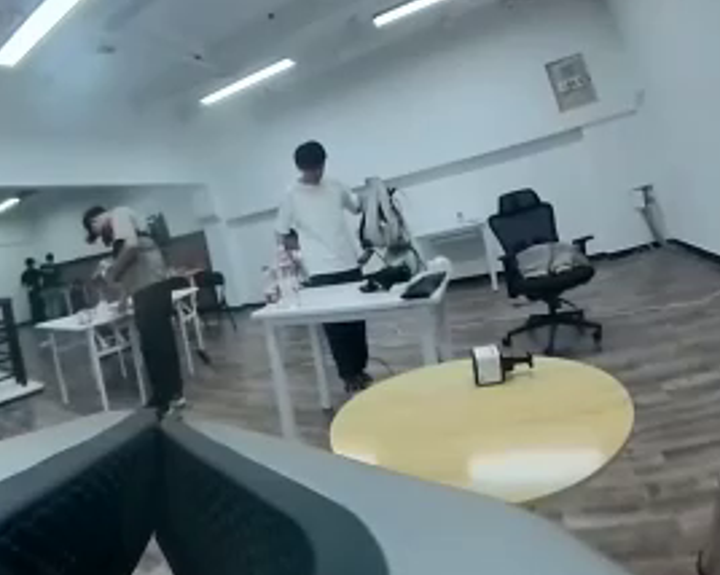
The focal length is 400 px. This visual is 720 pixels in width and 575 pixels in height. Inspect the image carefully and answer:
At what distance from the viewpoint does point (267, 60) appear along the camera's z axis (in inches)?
180.29

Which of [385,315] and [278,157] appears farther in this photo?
[278,157]

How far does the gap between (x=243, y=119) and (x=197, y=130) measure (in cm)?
80.6

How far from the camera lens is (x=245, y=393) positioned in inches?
129.01

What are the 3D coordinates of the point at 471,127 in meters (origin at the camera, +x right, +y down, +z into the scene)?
(1.515, -1.930, 5.333)

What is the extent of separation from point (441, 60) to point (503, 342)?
3682mm

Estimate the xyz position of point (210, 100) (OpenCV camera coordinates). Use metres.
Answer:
(-1.698, -2.316, 4.497)

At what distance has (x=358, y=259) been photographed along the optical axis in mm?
2866

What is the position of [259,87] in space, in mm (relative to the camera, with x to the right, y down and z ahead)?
(-1334, -3025, 5670)

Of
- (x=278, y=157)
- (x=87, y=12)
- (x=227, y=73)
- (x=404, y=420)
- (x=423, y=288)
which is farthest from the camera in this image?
(x=278, y=157)

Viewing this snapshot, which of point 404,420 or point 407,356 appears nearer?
point 404,420

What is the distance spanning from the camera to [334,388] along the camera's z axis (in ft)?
10.541

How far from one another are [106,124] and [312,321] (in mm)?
4285

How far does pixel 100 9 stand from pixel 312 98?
3400 mm

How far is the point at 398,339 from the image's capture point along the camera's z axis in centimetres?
407.0

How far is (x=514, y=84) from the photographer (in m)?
5.066

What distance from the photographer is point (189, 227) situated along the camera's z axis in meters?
6.285

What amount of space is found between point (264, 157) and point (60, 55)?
349.0cm

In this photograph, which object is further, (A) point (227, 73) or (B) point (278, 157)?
(B) point (278, 157)

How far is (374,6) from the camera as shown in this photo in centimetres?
442.8

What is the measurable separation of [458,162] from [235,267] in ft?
12.168

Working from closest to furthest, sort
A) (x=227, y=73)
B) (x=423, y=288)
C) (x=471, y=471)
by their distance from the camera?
(x=471, y=471), (x=423, y=288), (x=227, y=73)

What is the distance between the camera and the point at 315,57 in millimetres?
5153
